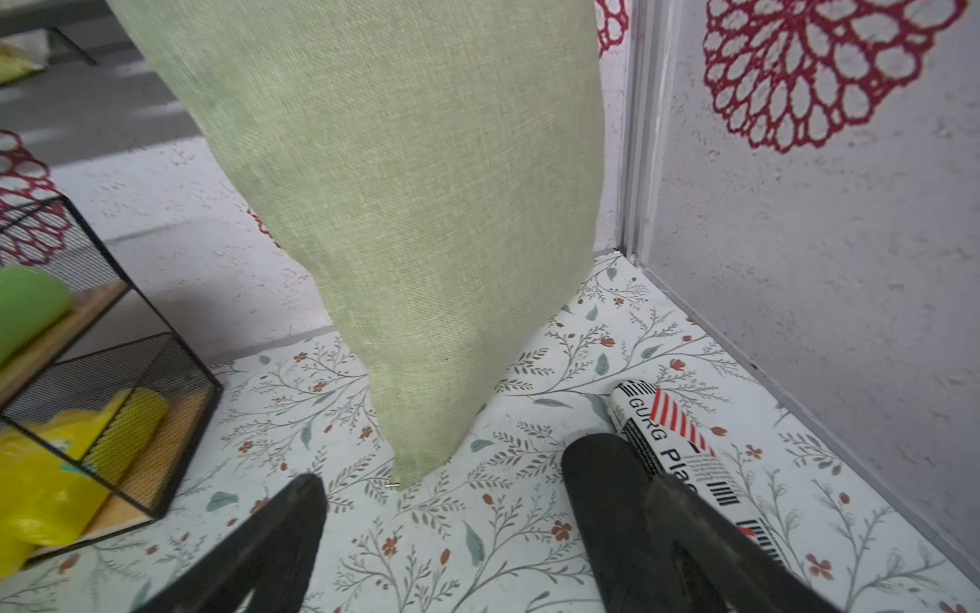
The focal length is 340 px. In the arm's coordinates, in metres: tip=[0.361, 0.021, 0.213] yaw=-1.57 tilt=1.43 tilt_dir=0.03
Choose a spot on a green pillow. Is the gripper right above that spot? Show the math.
Green pillow: pixel (399, 124)
Spot straight below the gripper: below the image
Gap right in the image ≈ -0.041 m
Gap up in the image ≈ 0.170 m
Image right, in the arm's axes = (cos(yaw), sin(yaw)) = (cos(-1.57), sin(-1.57)) = (0.001, -1.000)
Image up, in the arm's axes = (-sin(yaw), cos(yaw)) = (1.000, 0.001)
Move = gap right · image right + gap up · image up = -0.041 · (0.001, -1.000) + 0.170 · (1.000, 0.001) = (0.170, 0.041) m
New position = tip + move = (0.361, 0.021) + (0.170, 0.041) = (0.531, 0.062) m
Length of the move = √(0.170² + 0.041²) = 0.175 m
Lined up (within 0.02 m)? 0.175 ≥ 0.02, so no
